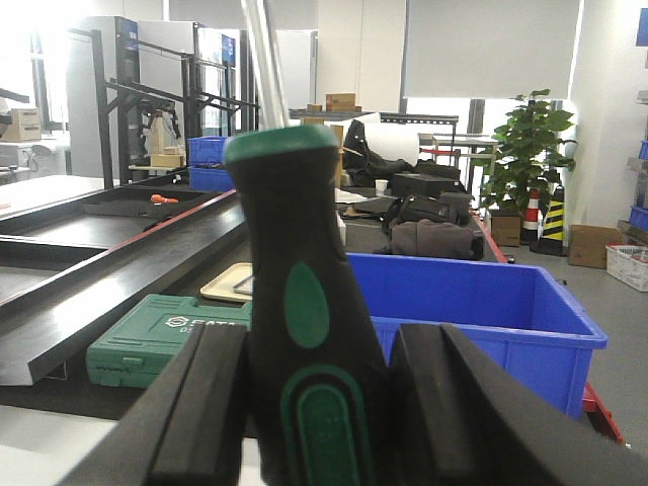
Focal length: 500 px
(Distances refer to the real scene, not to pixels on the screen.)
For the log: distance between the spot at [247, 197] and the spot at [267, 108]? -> About 4.8 cm.
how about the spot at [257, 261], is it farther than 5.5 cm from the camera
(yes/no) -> Yes.
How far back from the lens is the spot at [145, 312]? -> About 101.8 cm.
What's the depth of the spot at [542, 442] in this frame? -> About 7.0 cm.
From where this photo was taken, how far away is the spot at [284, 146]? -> About 9.4 cm.
